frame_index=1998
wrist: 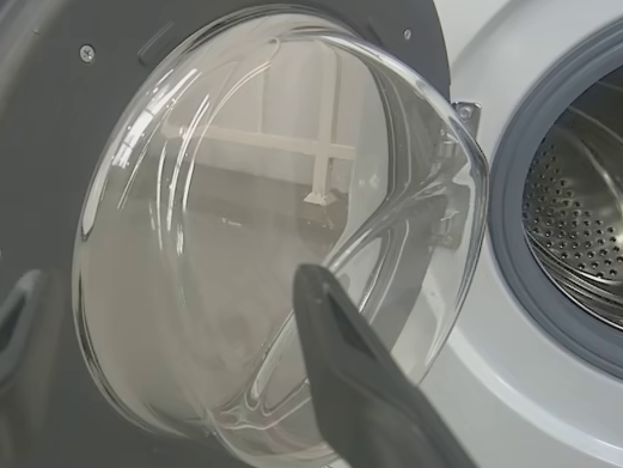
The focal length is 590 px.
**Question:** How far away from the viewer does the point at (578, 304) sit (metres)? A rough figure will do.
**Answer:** Roughly 0.63 meters

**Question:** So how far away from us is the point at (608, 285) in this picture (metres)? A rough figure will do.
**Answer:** Roughly 0.62 meters

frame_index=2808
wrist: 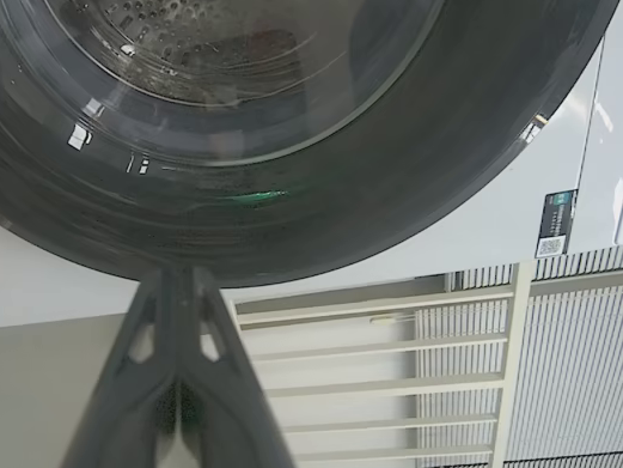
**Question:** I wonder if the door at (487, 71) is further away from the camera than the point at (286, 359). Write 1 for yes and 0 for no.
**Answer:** 0

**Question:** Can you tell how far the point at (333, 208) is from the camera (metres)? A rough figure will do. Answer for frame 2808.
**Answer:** Roughly 0.48 meters

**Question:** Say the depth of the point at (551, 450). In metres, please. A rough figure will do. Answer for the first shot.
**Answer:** Roughly 0.68 meters

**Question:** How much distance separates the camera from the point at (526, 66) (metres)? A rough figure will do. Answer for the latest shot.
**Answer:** Roughly 0.42 meters

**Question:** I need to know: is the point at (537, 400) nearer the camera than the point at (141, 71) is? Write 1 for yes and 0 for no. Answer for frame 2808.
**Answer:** 0

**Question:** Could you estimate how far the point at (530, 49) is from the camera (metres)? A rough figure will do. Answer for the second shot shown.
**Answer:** Roughly 0.41 meters

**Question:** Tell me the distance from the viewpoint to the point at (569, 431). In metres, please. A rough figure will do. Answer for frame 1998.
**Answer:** Roughly 0.66 meters

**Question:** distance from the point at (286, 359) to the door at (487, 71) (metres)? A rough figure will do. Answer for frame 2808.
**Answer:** Roughly 1.50 meters

